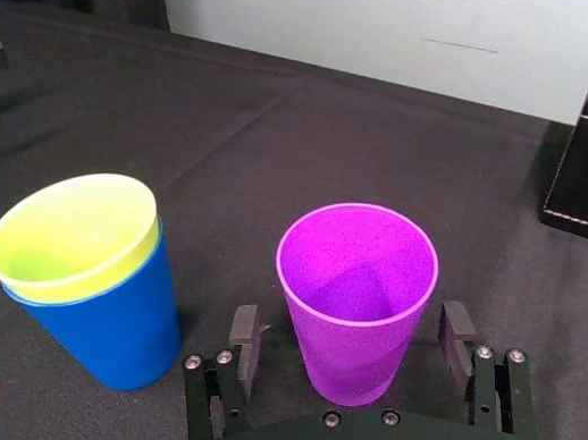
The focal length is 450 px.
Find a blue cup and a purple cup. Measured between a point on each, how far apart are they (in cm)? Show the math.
Blue cup: pixel (120, 332), depth ~ 18.4 cm
Purple cup: pixel (355, 264), depth ~ 21.9 cm
Difference in the image plane ~ 10.2 cm
Depth difference = 21.9 - 18.4 = 3.5 cm
Straight-line distance = sqrt(difference in the image plane**2 + depth difference**2) = sqrt(10.2**2 + 3.5**2) = 10.8 cm
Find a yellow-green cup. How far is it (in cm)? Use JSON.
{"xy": [73, 239], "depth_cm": 20.7}
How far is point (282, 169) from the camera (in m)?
0.362
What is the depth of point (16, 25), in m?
0.657
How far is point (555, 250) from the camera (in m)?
0.288
